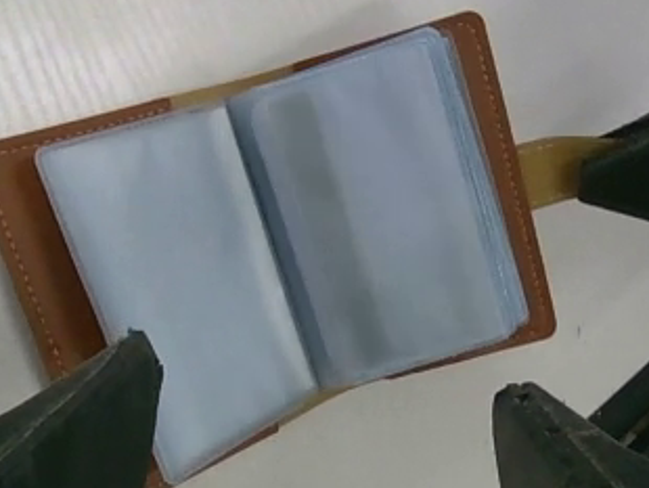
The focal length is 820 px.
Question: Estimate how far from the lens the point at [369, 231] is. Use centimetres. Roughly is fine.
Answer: 24cm

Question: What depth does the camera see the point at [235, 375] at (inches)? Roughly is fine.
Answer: 9in

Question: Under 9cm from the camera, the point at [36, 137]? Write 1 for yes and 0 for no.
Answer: 0

